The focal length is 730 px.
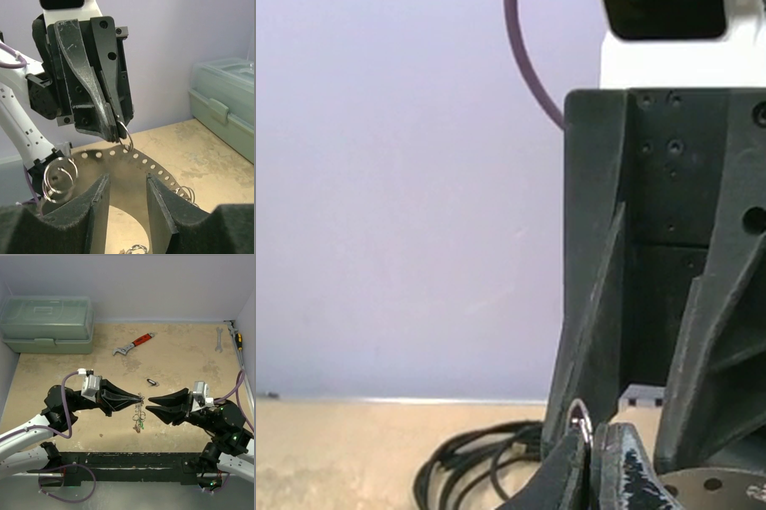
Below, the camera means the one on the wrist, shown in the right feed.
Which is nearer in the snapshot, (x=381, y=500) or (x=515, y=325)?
(x=381, y=500)

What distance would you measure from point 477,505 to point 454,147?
335 millimetres

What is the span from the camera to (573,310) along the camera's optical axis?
0.654ft

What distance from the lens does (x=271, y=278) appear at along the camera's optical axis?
32.14 inches

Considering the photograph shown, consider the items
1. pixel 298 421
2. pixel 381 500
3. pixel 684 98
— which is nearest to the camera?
pixel 684 98

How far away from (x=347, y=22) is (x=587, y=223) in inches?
21.31

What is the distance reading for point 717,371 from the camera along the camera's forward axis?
188 mm

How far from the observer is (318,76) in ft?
2.358

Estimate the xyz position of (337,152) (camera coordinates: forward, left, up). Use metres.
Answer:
(0.746, 0.162, 0.097)

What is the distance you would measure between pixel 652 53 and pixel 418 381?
65.7 cm

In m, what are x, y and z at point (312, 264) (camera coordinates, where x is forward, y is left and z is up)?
(0.801, 0.201, -0.013)

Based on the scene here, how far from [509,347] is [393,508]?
0.231 meters

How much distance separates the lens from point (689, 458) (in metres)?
0.173

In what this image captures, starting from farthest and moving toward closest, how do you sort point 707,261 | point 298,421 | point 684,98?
point 298,421
point 684,98
point 707,261

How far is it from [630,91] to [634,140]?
1.6 cm

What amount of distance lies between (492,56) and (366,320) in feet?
1.044

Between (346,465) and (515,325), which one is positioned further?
(515,325)

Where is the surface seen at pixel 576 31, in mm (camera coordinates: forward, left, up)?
(663, -61, 199)

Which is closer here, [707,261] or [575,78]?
[707,261]

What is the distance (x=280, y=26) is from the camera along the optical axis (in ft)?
2.312

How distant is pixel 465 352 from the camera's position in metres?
0.820

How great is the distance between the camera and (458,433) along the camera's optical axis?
2.400 feet

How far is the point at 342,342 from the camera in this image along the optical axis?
83.6cm
